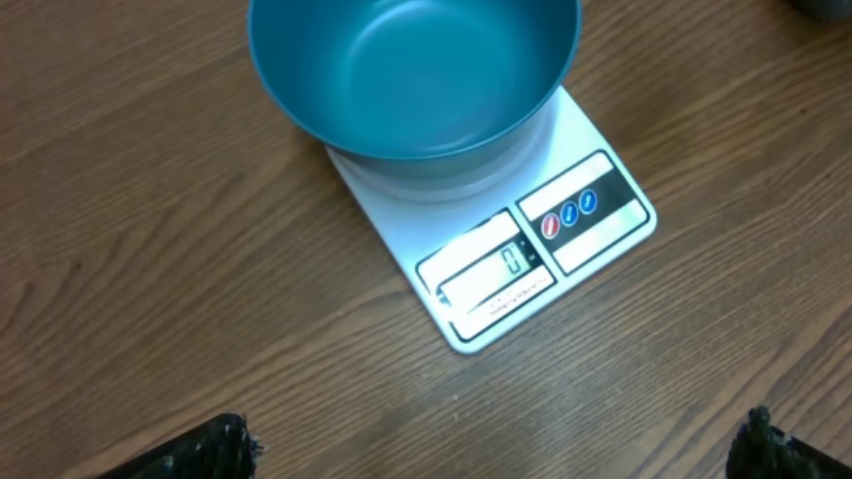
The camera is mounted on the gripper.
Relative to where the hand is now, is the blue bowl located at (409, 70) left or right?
Left.

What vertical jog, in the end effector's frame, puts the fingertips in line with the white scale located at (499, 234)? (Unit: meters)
0.047 meters down.

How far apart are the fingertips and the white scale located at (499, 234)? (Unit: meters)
Approximately 0.222 meters.

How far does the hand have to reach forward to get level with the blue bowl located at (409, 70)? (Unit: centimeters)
Approximately 26.6 centimeters.

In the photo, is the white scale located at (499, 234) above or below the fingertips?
Above.

